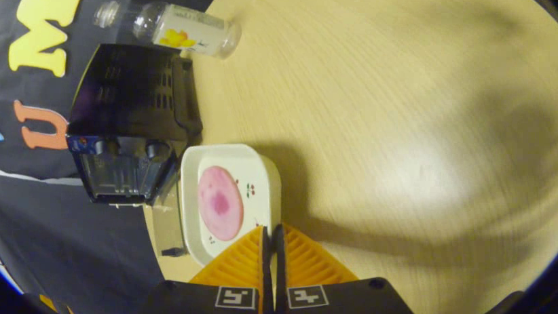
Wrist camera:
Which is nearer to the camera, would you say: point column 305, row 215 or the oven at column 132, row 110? point column 305, row 215
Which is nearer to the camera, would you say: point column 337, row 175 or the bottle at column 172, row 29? point column 337, row 175
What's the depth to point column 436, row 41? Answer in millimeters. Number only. 83
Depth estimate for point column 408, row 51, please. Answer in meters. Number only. 0.097
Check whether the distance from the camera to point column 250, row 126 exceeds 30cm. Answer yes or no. No
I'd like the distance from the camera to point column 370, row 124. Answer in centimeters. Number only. 12.1
